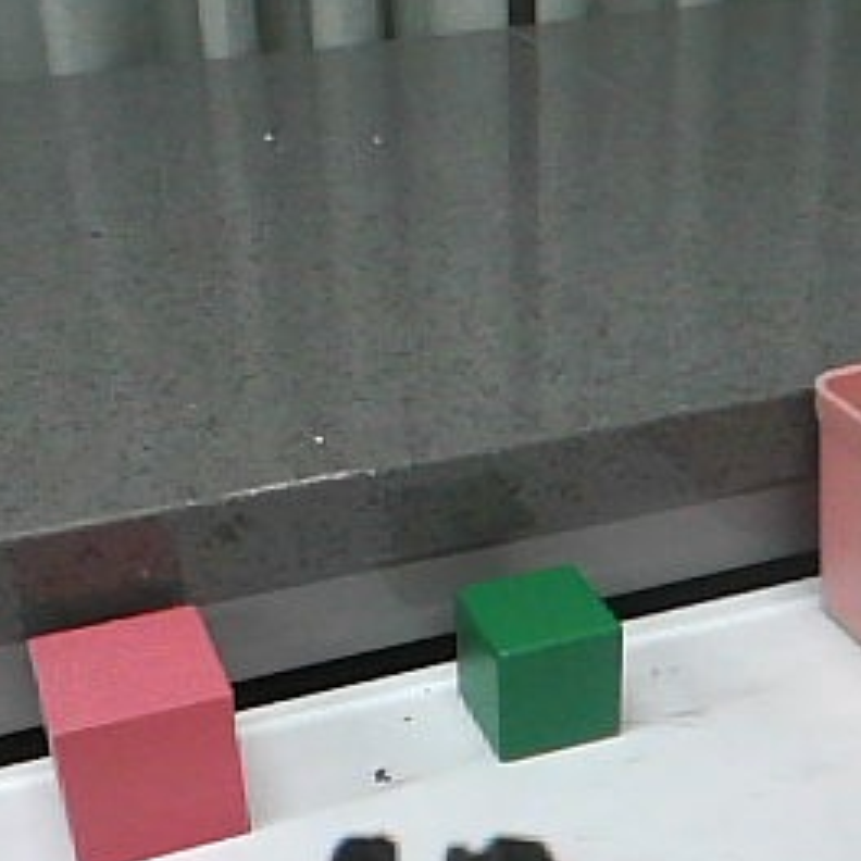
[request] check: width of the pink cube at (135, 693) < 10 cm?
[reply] Yes
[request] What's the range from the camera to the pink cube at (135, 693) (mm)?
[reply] Roughly 527 mm from the viewpoint.
